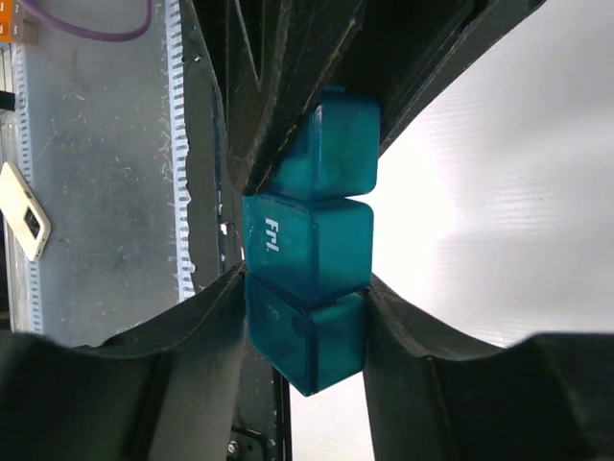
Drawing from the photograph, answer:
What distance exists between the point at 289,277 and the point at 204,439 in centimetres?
4.4

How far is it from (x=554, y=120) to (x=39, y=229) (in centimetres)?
66.1

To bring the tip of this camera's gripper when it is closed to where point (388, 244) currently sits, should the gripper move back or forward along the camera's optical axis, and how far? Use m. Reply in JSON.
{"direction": "forward", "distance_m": 0.142}

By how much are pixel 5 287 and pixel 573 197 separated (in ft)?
2.83

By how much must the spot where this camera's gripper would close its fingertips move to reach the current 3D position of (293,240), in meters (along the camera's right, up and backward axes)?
(-0.001, 0.015, 0.049)

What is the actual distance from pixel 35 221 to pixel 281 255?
62.7cm

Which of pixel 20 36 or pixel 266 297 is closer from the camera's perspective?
pixel 266 297

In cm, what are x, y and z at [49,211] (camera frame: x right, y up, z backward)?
(-39.8, 2.8, -57.2)

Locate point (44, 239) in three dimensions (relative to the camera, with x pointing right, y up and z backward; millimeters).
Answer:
(-406, -15, -572)

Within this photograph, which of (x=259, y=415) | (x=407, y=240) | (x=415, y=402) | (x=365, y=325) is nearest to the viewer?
(x=415, y=402)

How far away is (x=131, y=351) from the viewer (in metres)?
0.07

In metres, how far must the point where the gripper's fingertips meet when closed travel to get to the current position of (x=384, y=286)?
0.04

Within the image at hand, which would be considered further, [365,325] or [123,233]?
[123,233]

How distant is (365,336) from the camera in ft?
0.36

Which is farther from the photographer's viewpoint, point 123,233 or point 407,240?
point 123,233

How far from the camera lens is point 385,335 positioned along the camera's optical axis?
0.09 m

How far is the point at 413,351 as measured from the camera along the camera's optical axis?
0.223 feet

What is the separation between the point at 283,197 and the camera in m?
0.10

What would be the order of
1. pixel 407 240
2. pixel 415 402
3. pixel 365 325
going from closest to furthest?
1. pixel 415 402
2. pixel 365 325
3. pixel 407 240

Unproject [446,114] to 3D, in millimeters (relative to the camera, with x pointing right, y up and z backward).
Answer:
(97, 81, -263)

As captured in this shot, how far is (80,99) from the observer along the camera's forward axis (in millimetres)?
509

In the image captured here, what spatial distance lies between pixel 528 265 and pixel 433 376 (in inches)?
8.90

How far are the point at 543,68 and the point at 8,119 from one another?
0.77 meters

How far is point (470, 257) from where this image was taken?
0.853ft

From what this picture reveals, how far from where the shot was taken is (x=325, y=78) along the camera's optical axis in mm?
80

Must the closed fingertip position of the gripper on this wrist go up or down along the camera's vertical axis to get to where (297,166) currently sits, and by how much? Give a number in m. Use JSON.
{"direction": "up", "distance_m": 0.034}

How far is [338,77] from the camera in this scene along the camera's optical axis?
0.368 ft
